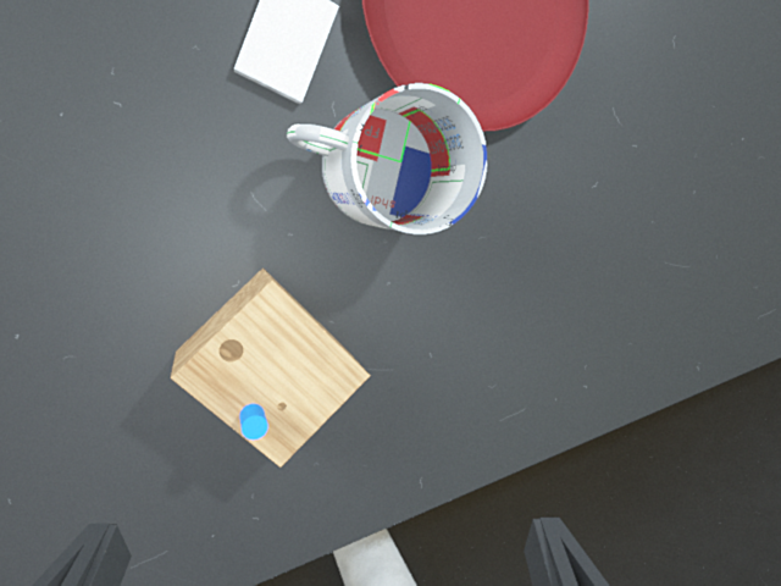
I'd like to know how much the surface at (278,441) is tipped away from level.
0 deg
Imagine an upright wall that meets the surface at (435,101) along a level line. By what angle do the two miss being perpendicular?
90 deg
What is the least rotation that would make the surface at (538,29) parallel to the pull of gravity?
90 deg
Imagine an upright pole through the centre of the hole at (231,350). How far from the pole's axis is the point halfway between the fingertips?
2.4 centimeters
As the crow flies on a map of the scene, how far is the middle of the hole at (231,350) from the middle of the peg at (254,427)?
4.6 centimeters
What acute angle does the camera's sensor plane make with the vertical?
69 deg
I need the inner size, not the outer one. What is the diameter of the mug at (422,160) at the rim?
8.5 centimeters
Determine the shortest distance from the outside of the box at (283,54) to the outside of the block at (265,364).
12.2 centimeters
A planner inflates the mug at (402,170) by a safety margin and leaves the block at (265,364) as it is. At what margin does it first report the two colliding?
7.2 centimeters
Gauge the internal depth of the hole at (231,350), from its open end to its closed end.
1.1 centimeters
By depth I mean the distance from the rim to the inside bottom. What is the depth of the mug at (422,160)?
8.4 centimeters
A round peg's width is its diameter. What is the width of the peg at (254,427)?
1.6 centimeters
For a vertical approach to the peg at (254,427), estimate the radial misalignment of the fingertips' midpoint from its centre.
6.5 centimeters
